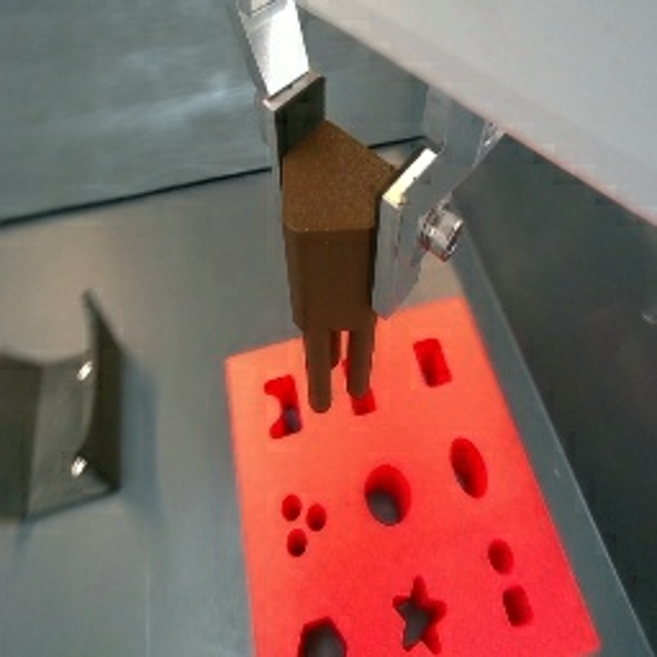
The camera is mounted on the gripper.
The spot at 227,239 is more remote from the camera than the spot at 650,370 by 18.7 cm.
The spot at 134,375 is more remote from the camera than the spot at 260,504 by 10.2 cm.
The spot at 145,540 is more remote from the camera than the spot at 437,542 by 4.8 cm.
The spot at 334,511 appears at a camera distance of 30.6 cm.
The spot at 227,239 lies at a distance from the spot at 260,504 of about 26.4 cm.
